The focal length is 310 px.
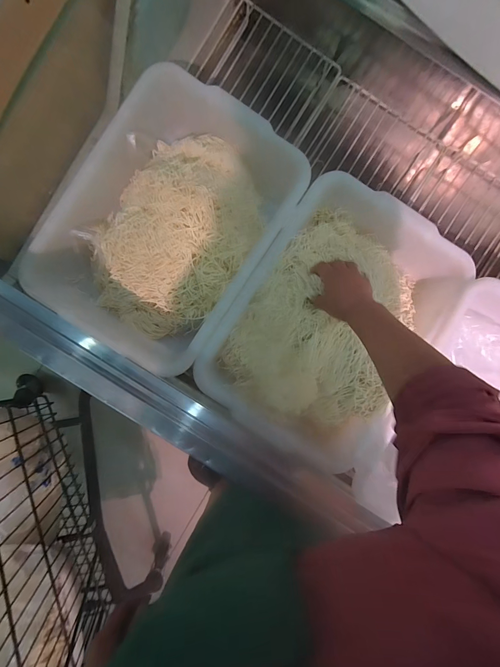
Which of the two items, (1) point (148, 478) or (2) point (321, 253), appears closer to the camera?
(2) point (321, 253)

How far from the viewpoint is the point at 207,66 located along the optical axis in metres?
0.722

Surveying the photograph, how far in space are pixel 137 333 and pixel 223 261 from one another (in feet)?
0.822

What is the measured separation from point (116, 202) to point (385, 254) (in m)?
0.596

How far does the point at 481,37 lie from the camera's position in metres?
0.409

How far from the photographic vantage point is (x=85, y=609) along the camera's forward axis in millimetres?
741

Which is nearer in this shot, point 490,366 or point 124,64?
point 124,64

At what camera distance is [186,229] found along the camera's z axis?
0.596 metres

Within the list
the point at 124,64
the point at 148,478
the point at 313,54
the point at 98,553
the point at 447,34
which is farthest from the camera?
the point at 148,478

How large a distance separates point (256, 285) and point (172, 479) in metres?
1.056

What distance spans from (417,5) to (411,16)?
0.025 meters

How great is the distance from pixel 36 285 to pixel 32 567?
548 mm

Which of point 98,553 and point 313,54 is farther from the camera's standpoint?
point 98,553

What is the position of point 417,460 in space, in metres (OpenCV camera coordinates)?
(0.137, 0.103, 0.254)

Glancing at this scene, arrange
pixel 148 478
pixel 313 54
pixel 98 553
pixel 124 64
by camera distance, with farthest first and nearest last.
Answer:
pixel 148 478, pixel 98 553, pixel 313 54, pixel 124 64

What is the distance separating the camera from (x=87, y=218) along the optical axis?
2.127 feet

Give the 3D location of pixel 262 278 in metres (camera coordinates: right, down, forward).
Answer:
(0.025, -0.108, 0.607)

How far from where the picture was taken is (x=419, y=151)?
78.4 cm

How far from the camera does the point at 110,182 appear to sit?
65.9cm

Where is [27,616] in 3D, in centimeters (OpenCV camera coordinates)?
(-41.0, 52.1, 57.3)

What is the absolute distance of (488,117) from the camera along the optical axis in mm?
719

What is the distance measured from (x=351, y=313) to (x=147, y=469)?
1143 mm

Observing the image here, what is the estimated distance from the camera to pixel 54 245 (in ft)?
1.971
